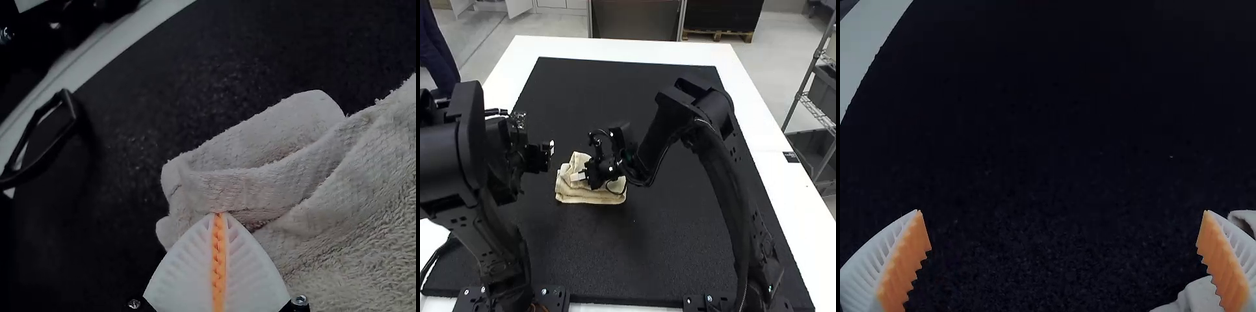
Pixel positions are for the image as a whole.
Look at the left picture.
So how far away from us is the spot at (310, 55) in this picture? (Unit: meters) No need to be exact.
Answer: Roughly 0.20 m from the viewpoint.
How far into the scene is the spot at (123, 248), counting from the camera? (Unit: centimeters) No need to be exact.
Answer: I'd estimate 19 cm.
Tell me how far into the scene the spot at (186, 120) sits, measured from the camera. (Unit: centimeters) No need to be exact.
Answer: Approximately 23 cm.
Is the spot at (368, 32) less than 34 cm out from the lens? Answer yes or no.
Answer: yes
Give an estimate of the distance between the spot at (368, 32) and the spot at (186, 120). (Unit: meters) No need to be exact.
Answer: They're about 0.13 m apart.
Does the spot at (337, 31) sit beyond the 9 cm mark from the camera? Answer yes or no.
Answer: yes
